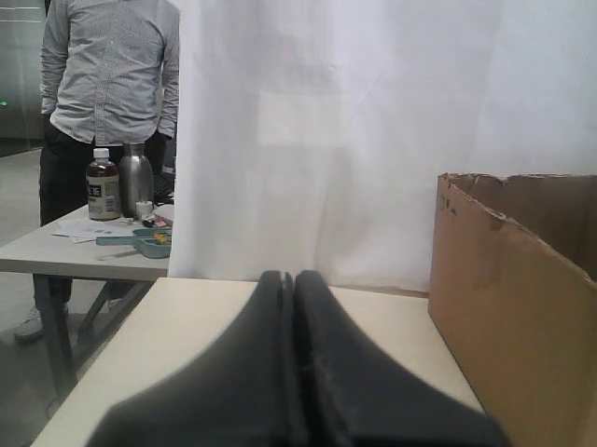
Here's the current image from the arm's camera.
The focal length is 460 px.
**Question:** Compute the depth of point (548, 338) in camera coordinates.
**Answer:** 35.6cm

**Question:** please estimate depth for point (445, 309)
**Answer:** 57.5cm

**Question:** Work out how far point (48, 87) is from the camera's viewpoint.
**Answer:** 140.7cm

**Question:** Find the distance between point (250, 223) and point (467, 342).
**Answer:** 33.3cm

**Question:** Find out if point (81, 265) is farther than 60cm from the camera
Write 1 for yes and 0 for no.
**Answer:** 1

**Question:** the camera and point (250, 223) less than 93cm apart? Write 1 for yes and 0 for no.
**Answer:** 1

